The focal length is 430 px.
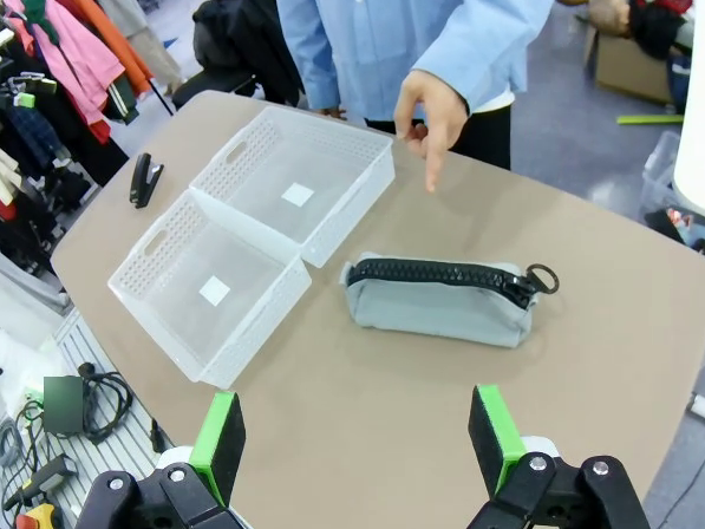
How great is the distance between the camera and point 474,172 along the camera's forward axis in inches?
24.42

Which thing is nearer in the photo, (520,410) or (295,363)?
(520,410)

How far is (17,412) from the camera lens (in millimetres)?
734

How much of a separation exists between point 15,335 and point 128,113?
1203 millimetres

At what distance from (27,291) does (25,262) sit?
2.022 feet

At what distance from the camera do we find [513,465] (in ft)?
0.31

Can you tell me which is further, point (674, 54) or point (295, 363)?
point (674, 54)

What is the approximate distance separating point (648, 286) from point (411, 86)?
0.38 meters

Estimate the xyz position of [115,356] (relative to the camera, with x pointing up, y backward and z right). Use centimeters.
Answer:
(-15.3, -64.2, -40.4)

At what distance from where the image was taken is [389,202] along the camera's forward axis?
637mm

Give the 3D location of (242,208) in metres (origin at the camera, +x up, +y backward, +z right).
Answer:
(0.099, -0.729, -0.191)

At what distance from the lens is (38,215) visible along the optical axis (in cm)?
249.4

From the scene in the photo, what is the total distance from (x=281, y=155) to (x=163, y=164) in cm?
31.6

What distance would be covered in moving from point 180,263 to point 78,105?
1.44 meters

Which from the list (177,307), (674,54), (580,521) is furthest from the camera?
(674,54)

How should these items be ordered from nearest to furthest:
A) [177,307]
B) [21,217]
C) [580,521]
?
1. [580,521]
2. [177,307]
3. [21,217]

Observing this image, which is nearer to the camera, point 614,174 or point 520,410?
point 520,410

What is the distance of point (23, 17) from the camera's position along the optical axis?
46.41 inches

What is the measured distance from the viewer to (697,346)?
387mm

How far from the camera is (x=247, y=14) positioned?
1.85m

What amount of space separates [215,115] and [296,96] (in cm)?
160.3

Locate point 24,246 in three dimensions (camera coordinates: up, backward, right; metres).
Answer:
(0.121, -1.942, -1.872)

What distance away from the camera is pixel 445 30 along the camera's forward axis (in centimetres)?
46.3
